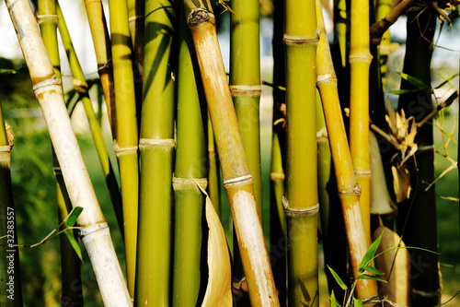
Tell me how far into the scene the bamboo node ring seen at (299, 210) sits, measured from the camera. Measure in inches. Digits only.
41.5
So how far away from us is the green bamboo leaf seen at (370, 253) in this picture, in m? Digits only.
0.997
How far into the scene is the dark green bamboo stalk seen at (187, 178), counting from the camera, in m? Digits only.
1.080
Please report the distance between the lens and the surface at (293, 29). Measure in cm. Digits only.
102.1
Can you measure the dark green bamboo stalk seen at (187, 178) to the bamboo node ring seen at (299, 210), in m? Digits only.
0.203
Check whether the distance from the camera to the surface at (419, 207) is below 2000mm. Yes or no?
Yes.
